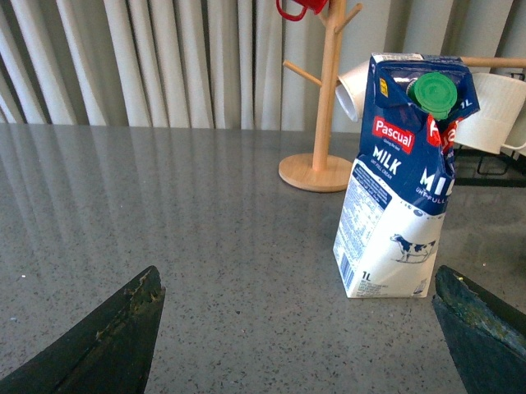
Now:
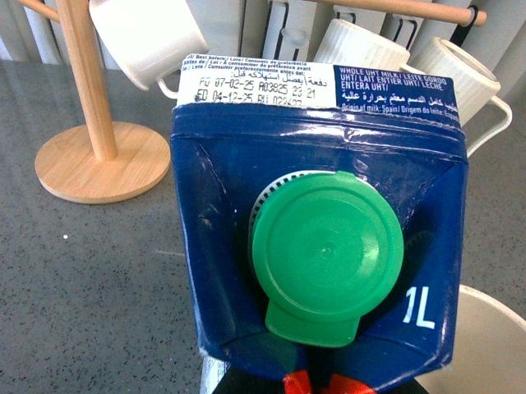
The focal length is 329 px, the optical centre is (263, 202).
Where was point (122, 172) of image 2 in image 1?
[334, 176]
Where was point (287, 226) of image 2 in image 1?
moved
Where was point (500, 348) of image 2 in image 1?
out of view
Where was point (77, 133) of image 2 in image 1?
[294, 159]
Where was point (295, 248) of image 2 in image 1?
moved
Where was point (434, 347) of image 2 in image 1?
on the gripper
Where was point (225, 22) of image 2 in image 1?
hidden
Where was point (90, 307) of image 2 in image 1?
hidden
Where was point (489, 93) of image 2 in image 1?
out of view
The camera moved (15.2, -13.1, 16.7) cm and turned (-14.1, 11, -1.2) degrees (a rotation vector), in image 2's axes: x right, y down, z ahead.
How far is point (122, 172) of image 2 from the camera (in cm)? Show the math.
In image 1: (334, 176)
Lens distortion: small
Without the rotation = (334, 176) rotated by (14.1, -11, 1.2) degrees = (273, 93)
Disparity in x = 273 - 122 = 151 px
Pixels from centre = 273 - 263 = 10 px
Depth = (focal length * move right - pixels from centre * move ahead) / disparity = (329 * 15.2 - 10 * 16.7) / 151 = (5000.8 - 167) / 151 = 4833.8 / 151 = 32.0 cm
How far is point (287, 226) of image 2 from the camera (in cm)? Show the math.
In image 1: it moved, so can't triangulate
Estimated depth ≈ 6.6 cm
